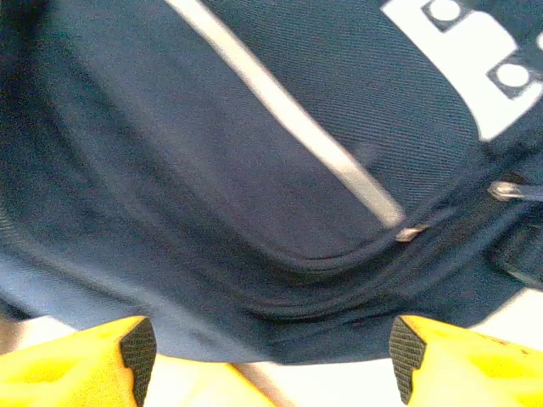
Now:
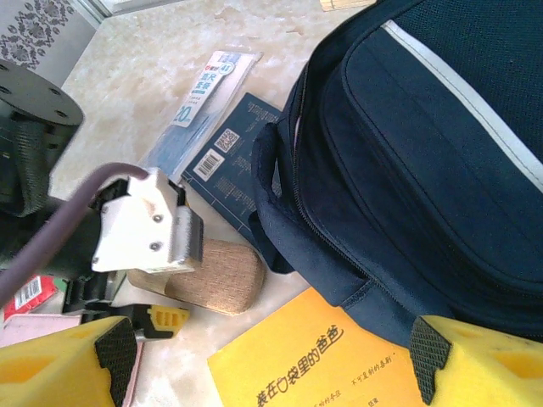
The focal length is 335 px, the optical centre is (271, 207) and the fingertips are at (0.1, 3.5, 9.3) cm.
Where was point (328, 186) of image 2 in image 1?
[61, 182]
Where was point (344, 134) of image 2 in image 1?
[79, 100]
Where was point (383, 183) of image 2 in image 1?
[141, 164]
